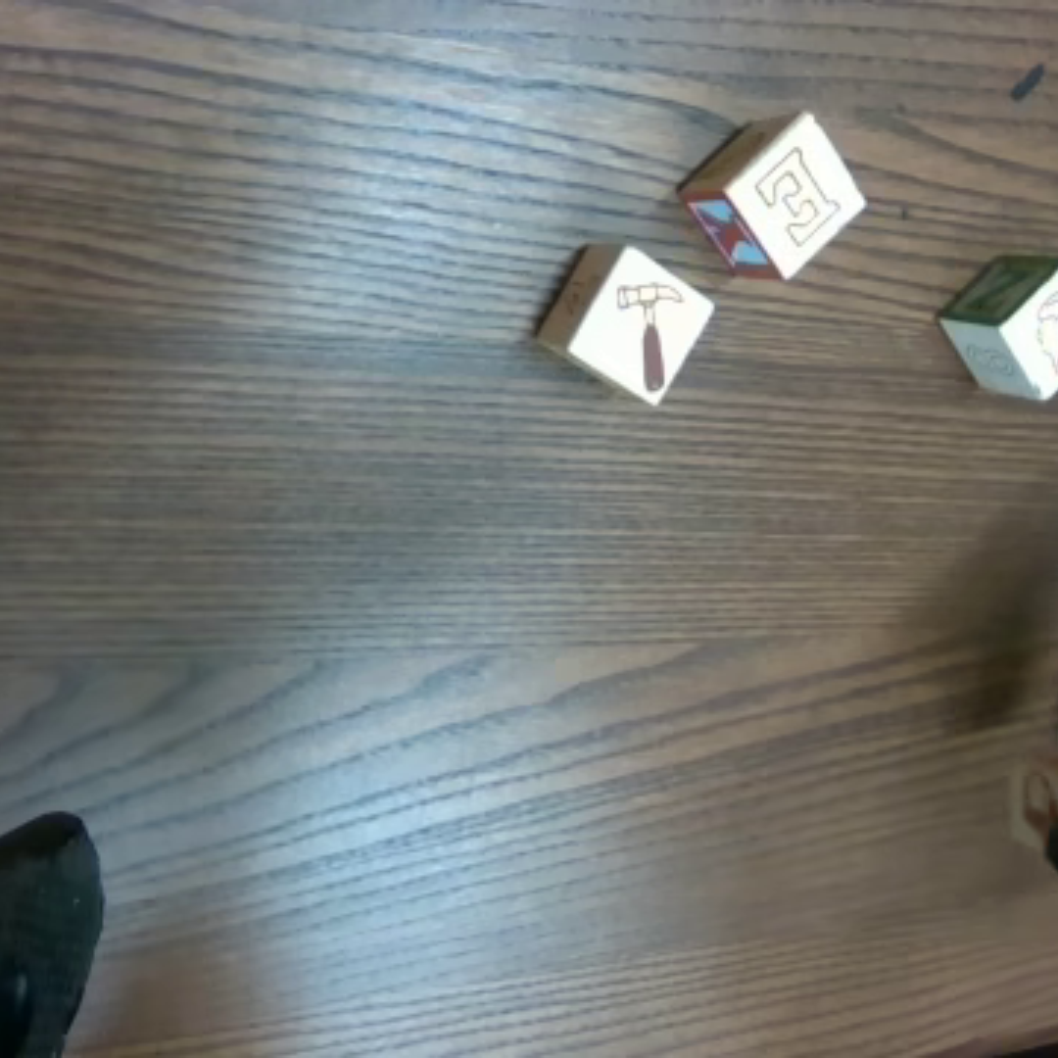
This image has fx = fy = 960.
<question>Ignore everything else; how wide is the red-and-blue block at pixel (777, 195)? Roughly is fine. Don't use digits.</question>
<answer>four centimetres</answer>
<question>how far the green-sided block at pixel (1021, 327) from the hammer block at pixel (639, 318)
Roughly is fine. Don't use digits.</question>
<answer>twelve centimetres</answer>
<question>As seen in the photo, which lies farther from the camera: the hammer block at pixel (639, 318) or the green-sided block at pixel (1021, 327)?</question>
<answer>the green-sided block</answer>
